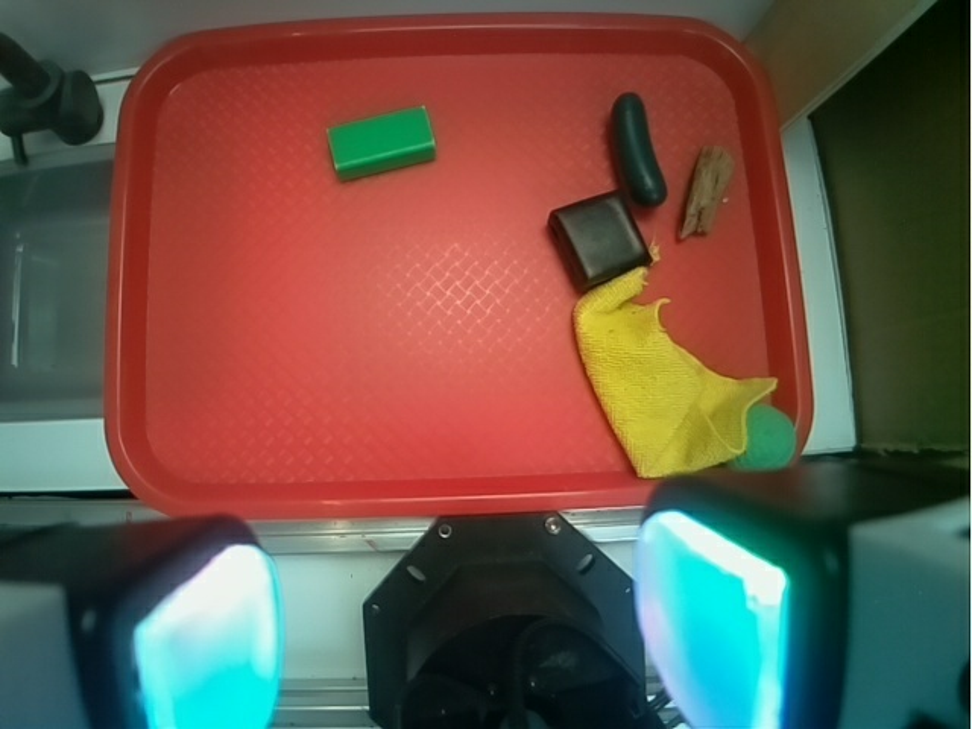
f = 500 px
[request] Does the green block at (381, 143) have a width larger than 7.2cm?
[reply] No
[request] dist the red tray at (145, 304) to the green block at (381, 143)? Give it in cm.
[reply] Around 17.3cm
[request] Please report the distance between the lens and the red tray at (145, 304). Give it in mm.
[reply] Around 296mm
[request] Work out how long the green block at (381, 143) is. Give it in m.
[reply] Around 0.062m
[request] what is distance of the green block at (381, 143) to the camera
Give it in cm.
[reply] Around 29.7cm
